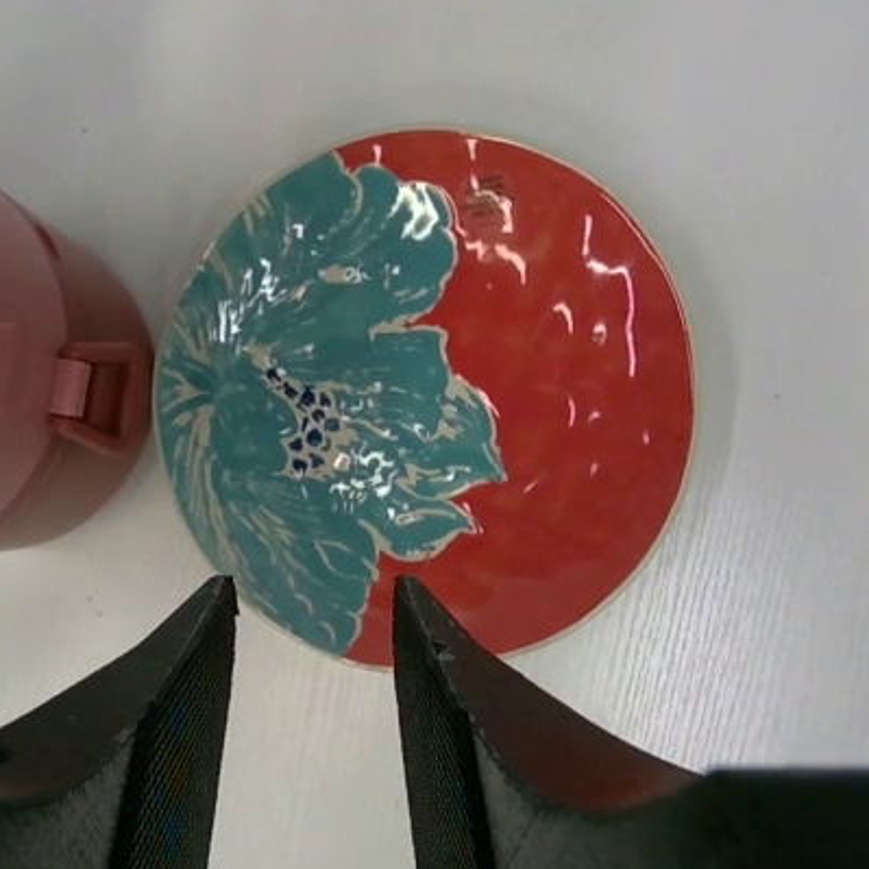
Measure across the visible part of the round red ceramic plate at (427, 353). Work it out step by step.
Real span ≈ 20.9 cm
Edges: (159, 422), (690, 367)
Span in the image = √((690 - 159)² + (422 - 367)²) = 534 px
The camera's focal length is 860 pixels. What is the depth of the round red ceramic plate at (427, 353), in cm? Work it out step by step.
Depth = focal length × real span / span in the image = 860 × 20.9 / 534 = 33.7 cm
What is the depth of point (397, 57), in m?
0.37
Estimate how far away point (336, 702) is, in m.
0.36
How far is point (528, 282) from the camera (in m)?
0.34
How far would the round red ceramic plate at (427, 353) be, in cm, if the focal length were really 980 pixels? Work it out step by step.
Depth = focal length × real span / span in the image = 980 × 20.9 / 534 = 38.4 cm
